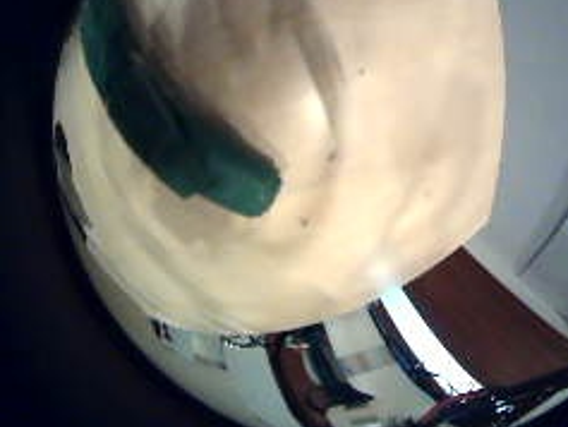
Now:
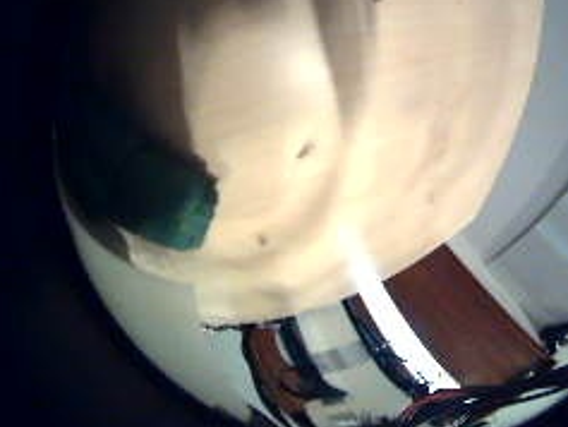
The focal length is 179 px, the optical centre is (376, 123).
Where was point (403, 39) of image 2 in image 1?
[376, 90]
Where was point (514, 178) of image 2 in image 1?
[533, 183]
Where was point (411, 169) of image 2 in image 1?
[399, 167]
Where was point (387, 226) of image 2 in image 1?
[392, 216]
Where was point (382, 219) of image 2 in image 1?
[386, 208]
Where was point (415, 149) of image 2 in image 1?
[399, 153]
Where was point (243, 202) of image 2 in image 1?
[294, 190]
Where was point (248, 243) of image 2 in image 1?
[292, 223]
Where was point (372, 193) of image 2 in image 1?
[375, 185]
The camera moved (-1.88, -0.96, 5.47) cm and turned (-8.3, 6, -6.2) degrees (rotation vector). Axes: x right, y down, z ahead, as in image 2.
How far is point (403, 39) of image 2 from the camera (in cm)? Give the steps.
In image 1: (376, 90)
Lens distortion: small
Without the rotation = (376, 90) rotated by (8.3, -6, 6.2) degrees = (362, 61)
Disparity in x = 362 - 403 = -41 px
Pixels from centre = 362 - 376 = -14 px
Depth = (focal length · move right - pixels from centre · move ahead) / disparity = (179 · (-1.88) - (-14) · 5.47) / (-41) = (-336.52 - (-76.58)) / (-41) = -259.94 / (-41) = 6.3 cm
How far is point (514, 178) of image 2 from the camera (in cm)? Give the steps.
In image 1: (533, 183)
Lens distortion: too large to triangulate
Depth by eye ≈ 69.1 cm
